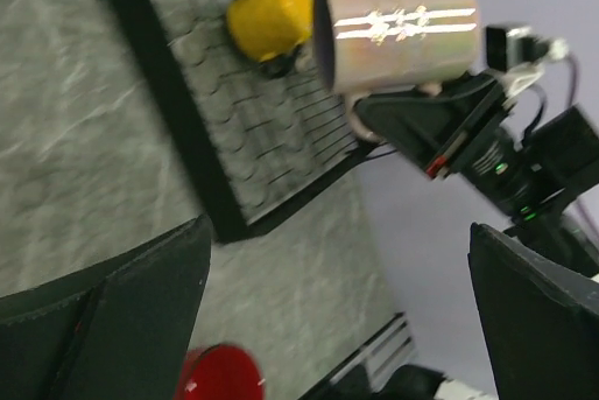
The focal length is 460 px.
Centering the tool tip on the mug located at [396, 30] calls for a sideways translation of 1.2 inches to the right.
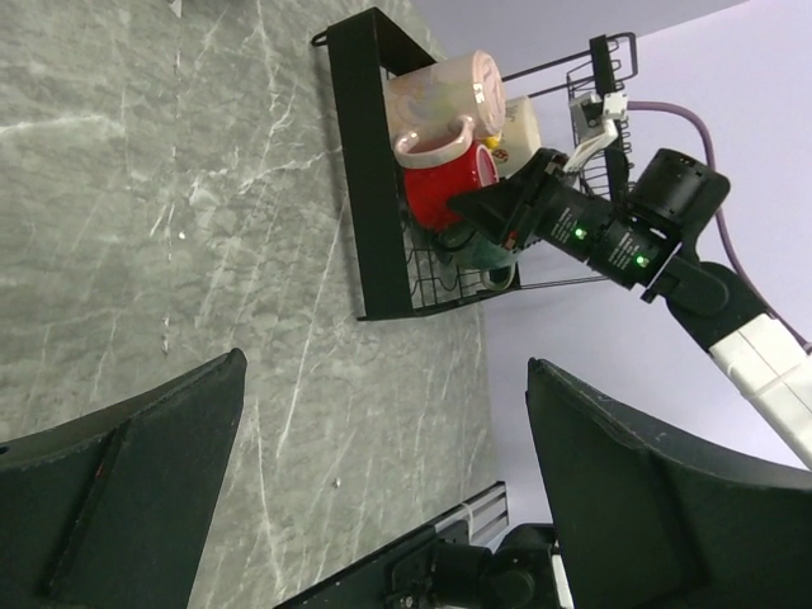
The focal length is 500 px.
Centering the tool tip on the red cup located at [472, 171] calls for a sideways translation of 3.0 inches to the right.
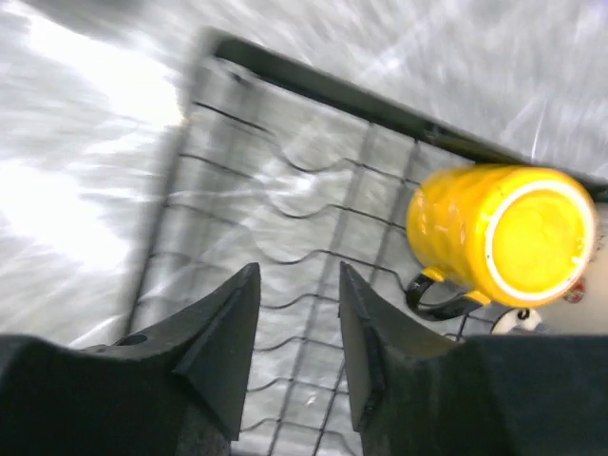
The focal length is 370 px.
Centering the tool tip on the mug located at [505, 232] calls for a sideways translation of 4.4 inches to the right.
